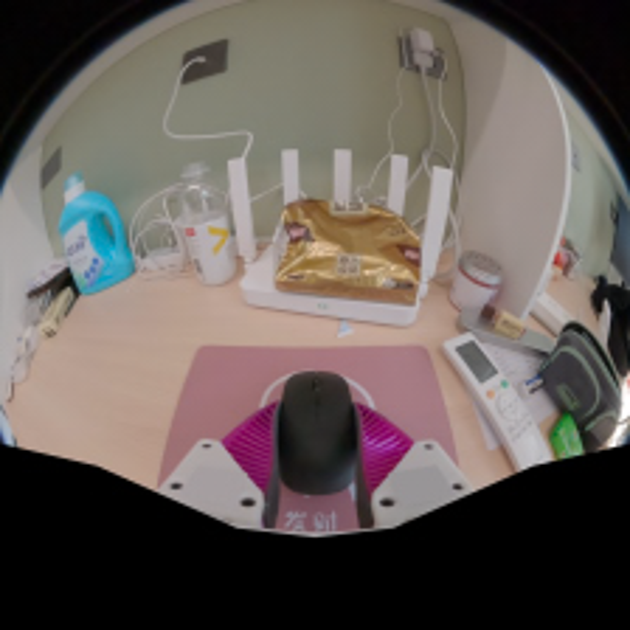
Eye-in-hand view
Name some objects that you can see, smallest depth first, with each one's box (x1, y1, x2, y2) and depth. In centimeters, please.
pink mouse pad: [158, 346, 458, 532]; 22.6 cm
gold foil snack bag: [276, 200, 419, 307]; 25.4 cm
white jar: [450, 250, 503, 309]; 26.1 cm
clear plastic bottle: [177, 163, 236, 284]; 28.5 cm
white wifi router: [228, 149, 453, 326]; 29.8 cm

